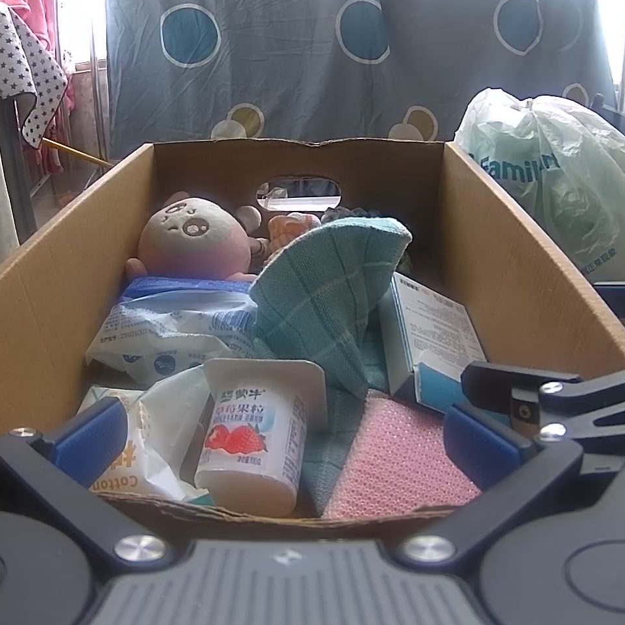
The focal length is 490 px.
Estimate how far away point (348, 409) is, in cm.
25.8
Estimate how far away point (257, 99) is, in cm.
151.8
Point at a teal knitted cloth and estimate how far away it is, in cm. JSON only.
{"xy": [321, 298], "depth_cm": 26.2}
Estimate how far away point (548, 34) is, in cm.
126.3
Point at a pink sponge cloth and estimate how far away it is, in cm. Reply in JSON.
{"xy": [393, 462], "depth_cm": 21.4}
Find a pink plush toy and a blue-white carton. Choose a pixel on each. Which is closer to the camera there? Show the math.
Pink plush toy: pixel (193, 239), depth ≈ 35.4 cm
Blue-white carton: pixel (432, 344), depth ≈ 27.2 cm
Depths: 27.2 < 35.4
Answer: blue-white carton
